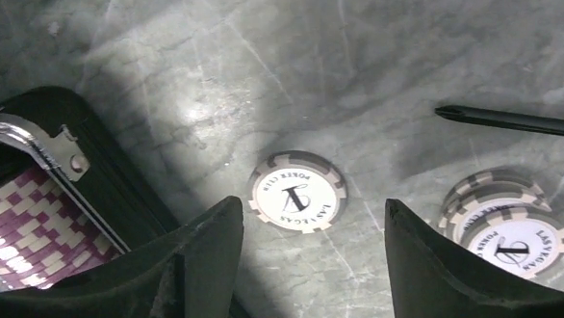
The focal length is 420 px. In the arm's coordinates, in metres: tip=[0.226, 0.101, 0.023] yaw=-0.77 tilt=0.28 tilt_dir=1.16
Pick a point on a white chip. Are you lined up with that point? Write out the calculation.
White chip: at (297, 187)
Going straight down, the gripper lands at: (316, 177)
Error right in the image ~ -0.007 m
Error up in the image ~ -0.006 m
Image right, in the arm's axes = (cos(yaw), sin(yaw)) = (cos(-0.77), sin(-0.77)) = (0.718, -0.696)
Image up, in the arm's axes = (-sin(yaw), cos(yaw)) = (0.696, 0.718)
Move = error right * image right + error up * image up = -0.007 * (0.718, -0.696) + (-0.006) * (0.696, 0.718) = (-0.009, 0.001) m
New position = tip + move = (0.226, 0.101) + (-0.009, 0.001) = (0.217, 0.102) m
Length of the move = sqrt((-0.009)**2 + 0.001**2) = 0.009 m
Lined up (within 0.02 m)? 0.009 < 0.02, so yes
